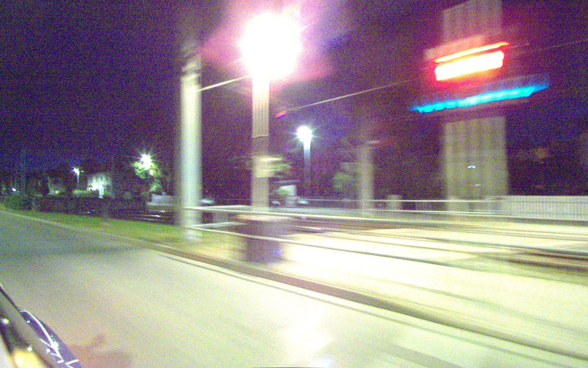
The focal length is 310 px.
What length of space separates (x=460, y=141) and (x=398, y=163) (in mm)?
16312

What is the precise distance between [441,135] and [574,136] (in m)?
10.9

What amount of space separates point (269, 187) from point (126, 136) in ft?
91.5

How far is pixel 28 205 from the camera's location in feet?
81.1

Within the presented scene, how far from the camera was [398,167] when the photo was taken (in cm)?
2084

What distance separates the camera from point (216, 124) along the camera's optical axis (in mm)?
33686

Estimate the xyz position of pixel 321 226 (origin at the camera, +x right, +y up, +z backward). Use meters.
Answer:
(1.35, -1.76, -12.73)

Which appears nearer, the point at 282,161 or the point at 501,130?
the point at 282,161

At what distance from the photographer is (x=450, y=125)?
3560cm

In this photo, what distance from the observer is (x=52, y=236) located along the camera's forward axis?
33.7ft

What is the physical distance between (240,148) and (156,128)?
22.4 m

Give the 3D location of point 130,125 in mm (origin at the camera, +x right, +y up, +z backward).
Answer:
(-22922, 8119, -44202)

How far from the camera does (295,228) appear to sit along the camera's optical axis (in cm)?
1239

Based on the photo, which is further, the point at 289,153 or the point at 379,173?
the point at 289,153

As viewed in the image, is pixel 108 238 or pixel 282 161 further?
pixel 282 161

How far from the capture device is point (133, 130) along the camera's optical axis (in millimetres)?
44526

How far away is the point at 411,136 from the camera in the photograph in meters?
21.0

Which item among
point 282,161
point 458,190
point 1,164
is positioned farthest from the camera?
point 1,164

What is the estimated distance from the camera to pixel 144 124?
4423cm

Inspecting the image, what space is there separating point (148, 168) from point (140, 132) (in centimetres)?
524

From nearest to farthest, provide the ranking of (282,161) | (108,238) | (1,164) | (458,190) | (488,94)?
(488,94)
(108,238)
(458,190)
(282,161)
(1,164)

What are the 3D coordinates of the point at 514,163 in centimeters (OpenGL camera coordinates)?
(2989, 250, -4066)

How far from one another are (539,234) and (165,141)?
4572 centimetres
